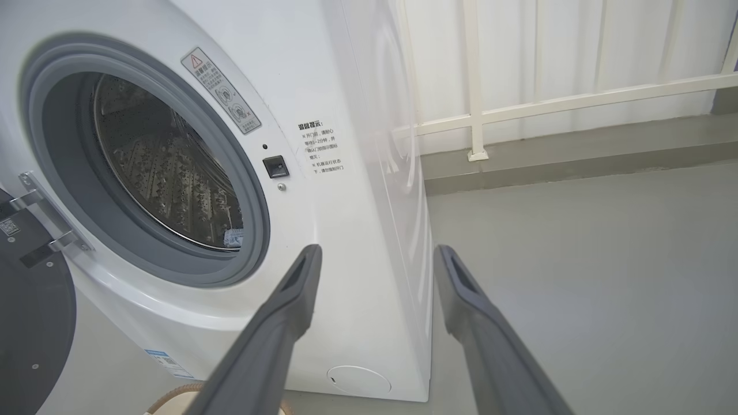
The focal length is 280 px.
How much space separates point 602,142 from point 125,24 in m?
1.19

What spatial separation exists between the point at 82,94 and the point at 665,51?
132.9 centimetres

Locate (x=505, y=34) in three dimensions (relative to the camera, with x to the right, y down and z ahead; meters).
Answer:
(0.402, -0.507, 0.813)

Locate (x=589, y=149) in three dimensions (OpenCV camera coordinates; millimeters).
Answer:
(712, -187, 894)

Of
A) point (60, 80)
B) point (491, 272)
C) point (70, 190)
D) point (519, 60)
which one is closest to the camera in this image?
point (60, 80)

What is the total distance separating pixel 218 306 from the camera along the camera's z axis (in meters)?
0.45

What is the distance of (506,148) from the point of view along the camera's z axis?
1.03 metres

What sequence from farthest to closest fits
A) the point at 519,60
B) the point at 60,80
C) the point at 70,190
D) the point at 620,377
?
the point at 519,60
the point at 620,377
the point at 70,190
the point at 60,80

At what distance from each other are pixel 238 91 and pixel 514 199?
0.86 m

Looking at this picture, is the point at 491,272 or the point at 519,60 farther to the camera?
the point at 519,60

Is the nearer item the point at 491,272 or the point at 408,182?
the point at 408,182

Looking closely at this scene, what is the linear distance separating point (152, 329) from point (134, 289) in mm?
89

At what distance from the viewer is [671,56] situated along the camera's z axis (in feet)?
2.51

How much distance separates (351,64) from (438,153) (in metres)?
0.92

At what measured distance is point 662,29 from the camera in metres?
0.74

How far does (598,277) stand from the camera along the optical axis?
0.58 metres

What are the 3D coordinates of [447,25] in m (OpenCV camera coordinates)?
(0.231, -0.533, 0.816)

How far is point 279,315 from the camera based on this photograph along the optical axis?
7.1 cm

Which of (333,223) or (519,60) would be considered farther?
(519,60)

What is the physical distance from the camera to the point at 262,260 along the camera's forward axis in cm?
37.0

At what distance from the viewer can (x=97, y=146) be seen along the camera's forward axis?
0.41m

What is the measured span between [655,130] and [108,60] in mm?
1355

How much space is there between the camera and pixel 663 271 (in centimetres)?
55.1
